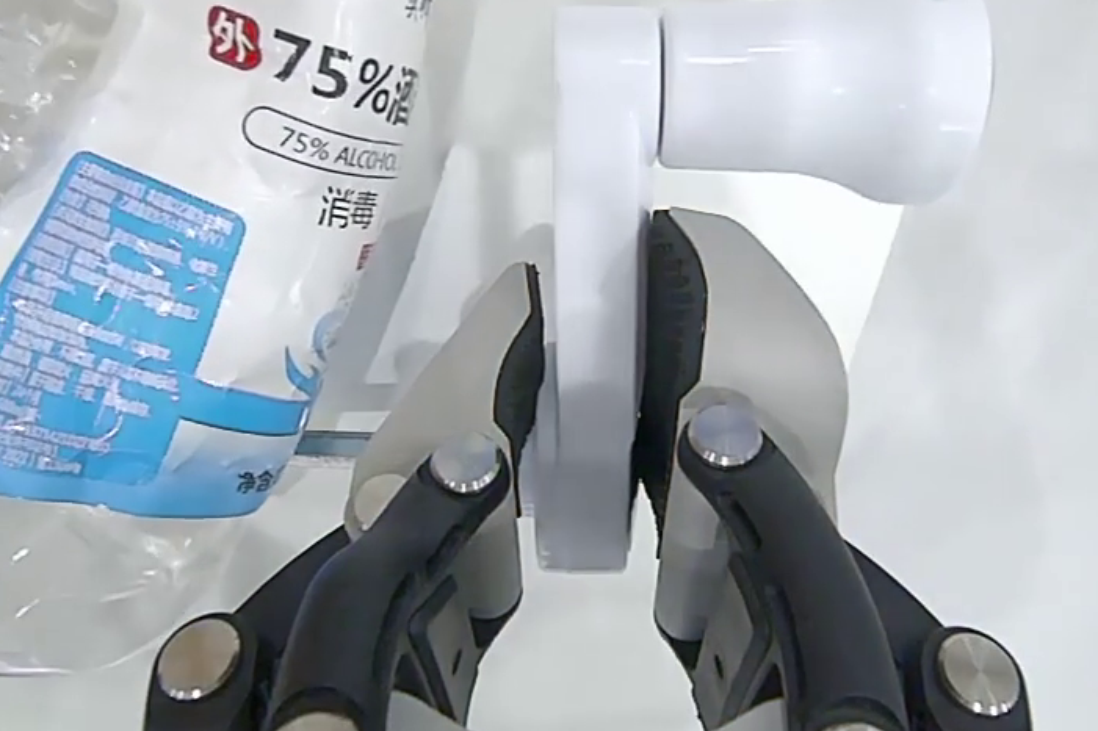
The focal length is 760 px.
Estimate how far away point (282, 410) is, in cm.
11.0
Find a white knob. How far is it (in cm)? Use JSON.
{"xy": [859, 88], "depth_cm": 10.1}
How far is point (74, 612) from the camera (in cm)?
10.8
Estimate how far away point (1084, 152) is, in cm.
80.1
